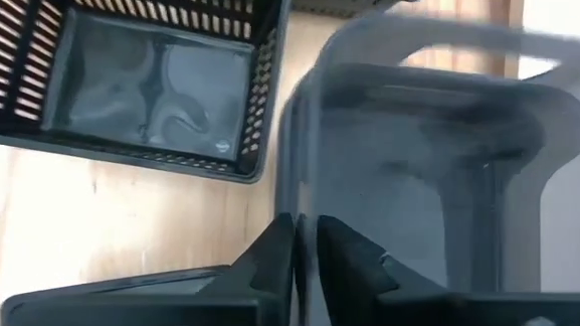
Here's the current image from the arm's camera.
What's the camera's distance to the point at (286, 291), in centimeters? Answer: 6.5 cm.
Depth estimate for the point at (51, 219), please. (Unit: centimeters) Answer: 20.4 cm.
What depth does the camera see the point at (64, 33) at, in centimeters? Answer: 21.5 cm.
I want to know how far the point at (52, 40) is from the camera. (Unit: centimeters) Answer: 20.9 cm.
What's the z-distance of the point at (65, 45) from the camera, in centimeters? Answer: 21.6 cm.
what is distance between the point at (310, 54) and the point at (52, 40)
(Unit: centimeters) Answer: 17.5 cm.
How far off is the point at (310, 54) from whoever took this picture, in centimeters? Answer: 24.5 cm.
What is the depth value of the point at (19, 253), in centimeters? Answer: 19.9 cm.
